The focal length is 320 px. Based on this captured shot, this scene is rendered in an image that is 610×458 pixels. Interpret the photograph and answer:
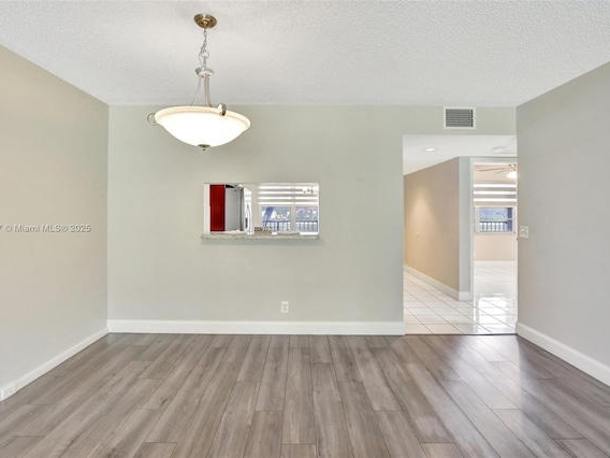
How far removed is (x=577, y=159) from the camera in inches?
109

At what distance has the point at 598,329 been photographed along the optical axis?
2.60 meters

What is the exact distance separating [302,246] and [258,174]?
92 centimetres

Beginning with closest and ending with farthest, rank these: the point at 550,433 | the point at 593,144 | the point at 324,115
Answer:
the point at 550,433, the point at 593,144, the point at 324,115

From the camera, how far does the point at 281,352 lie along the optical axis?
301 centimetres

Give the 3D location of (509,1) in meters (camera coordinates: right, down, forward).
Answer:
(1.16, -1.29, 1.82)

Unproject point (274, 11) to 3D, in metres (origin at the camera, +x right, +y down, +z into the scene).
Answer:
(-0.19, -1.30, 1.88)

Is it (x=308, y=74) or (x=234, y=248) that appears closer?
(x=308, y=74)

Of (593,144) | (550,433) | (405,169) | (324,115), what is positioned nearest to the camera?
(550,433)

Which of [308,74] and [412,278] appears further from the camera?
[412,278]

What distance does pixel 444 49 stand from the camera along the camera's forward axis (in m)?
2.31

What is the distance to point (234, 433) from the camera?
1.86 metres

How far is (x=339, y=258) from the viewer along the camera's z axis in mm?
3475

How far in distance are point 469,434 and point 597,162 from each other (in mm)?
2325

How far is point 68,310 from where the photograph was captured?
2837 millimetres

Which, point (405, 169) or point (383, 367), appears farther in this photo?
point (405, 169)

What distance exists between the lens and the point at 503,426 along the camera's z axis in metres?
1.98

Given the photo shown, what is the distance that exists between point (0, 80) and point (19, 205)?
2.92 feet

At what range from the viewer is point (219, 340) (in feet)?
10.8

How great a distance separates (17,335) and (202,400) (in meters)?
1.50

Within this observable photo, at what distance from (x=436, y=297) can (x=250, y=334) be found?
327 centimetres

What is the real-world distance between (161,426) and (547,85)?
4124mm

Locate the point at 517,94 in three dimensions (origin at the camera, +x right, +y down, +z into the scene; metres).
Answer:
(2.07, -1.32, 3.15)
